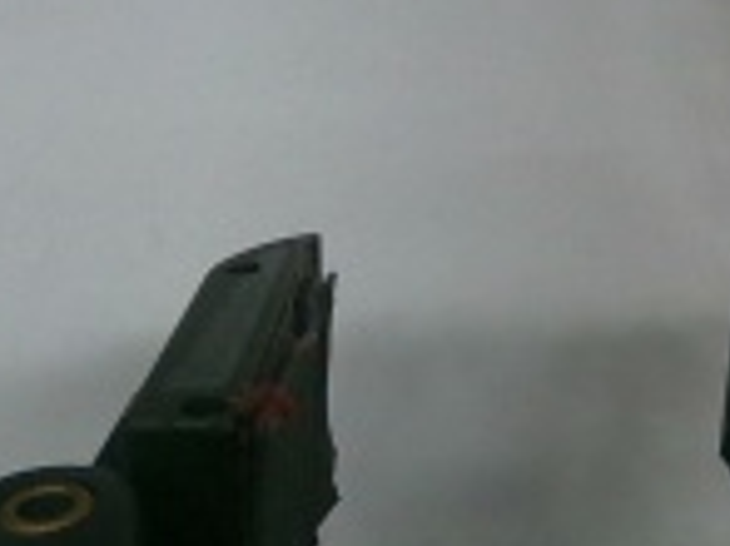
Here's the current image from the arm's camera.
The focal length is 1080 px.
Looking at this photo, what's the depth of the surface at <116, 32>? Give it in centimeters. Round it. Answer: The surface at <116, 32> sits about 17cm away.
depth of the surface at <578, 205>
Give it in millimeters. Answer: Roughly 150mm from the viewpoint.
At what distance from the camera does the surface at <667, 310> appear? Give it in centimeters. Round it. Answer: Roughly 14cm.
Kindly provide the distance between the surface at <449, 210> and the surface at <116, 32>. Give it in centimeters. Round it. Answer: Just about 6cm.
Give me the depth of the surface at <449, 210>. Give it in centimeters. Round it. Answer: The camera is 15cm from the surface at <449, 210>.
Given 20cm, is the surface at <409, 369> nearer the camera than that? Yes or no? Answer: yes
